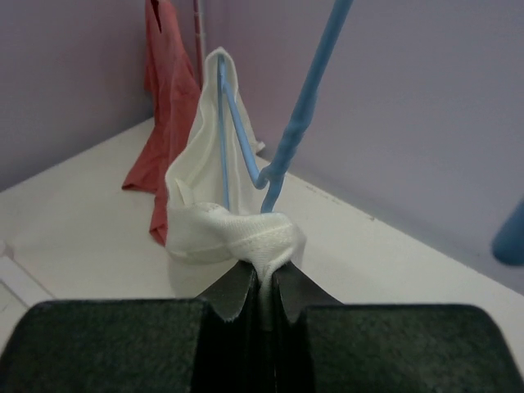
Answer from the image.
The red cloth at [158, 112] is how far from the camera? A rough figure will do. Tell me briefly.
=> That's 84 centimeters.
